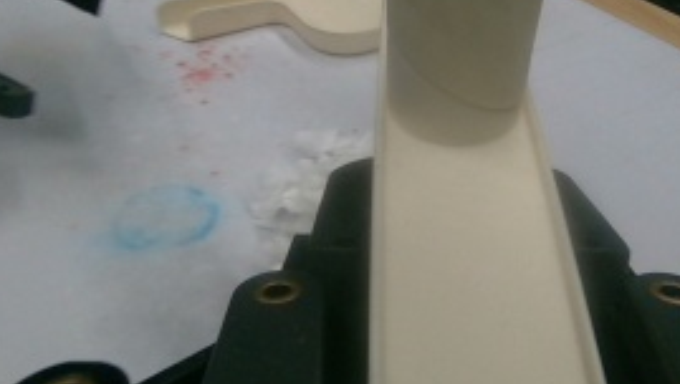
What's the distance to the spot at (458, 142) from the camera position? Estimated at 9.3 centimeters.
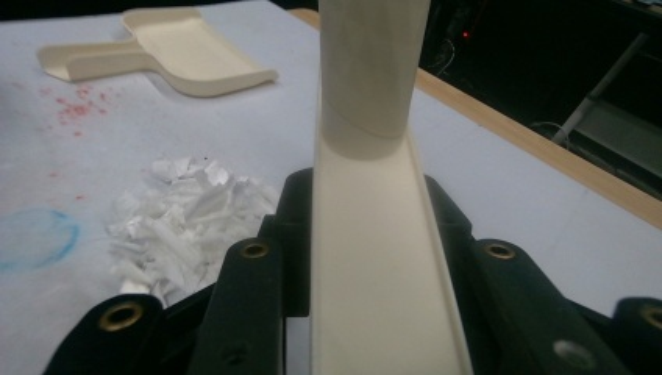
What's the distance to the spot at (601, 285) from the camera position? Estimated at 24.3 centimeters.
